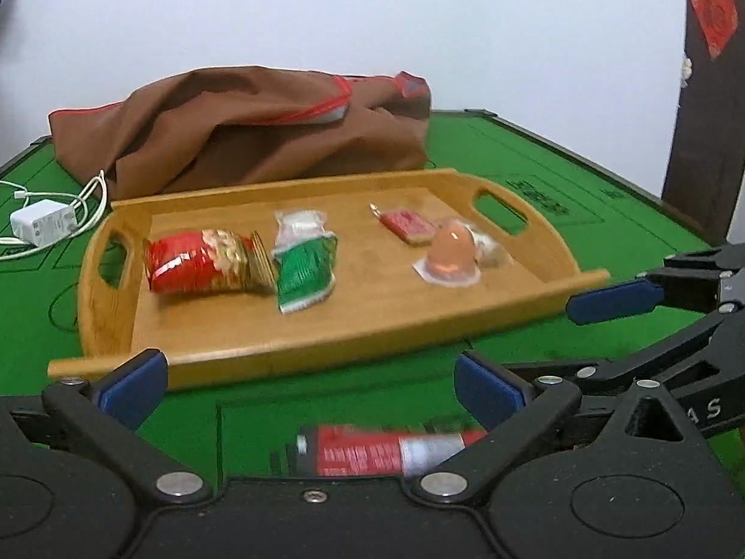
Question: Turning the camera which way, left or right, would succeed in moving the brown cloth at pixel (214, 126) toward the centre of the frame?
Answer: left

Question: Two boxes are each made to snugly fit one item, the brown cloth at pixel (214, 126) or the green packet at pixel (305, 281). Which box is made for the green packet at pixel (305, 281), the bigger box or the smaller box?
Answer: the smaller box

